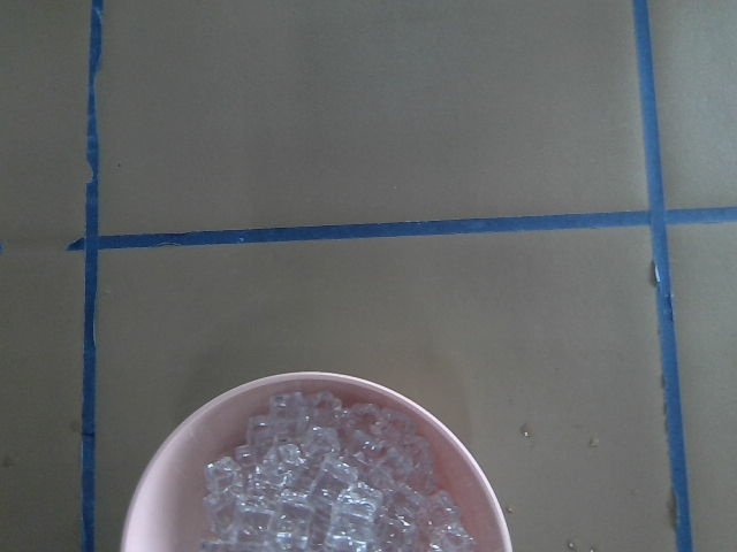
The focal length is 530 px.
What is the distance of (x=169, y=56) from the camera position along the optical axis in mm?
404

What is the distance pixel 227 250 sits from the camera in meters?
0.389

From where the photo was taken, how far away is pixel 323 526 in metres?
0.318

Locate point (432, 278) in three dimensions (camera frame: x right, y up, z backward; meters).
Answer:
(0.044, -0.003, -0.375)

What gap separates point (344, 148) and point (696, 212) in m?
0.248

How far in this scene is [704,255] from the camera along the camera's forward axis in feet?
1.189

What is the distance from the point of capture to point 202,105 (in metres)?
0.399

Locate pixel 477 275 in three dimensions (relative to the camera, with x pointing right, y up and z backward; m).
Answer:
(0.075, -0.001, -0.373)

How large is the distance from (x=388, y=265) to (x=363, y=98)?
12.4 centimetres

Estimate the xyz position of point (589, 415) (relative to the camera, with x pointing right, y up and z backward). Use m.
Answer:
(0.148, -0.096, -0.360)

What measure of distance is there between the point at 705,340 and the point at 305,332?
0.273 m

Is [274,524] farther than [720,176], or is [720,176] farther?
[720,176]

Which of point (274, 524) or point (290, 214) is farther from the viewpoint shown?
point (290, 214)

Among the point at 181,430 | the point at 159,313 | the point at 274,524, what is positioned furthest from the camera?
the point at 159,313

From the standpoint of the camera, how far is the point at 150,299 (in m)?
0.391

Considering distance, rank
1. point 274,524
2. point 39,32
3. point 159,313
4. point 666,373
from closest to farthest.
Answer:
point 274,524
point 666,373
point 159,313
point 39,32

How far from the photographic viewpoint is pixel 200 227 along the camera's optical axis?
392 mm

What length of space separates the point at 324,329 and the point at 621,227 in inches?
8.61

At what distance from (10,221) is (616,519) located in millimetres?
485

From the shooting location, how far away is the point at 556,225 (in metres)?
0.371

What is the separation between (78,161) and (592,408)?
16.29 inches

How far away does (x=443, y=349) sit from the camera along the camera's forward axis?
37.1 centimetres

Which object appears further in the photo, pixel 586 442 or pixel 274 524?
pixel 586 442
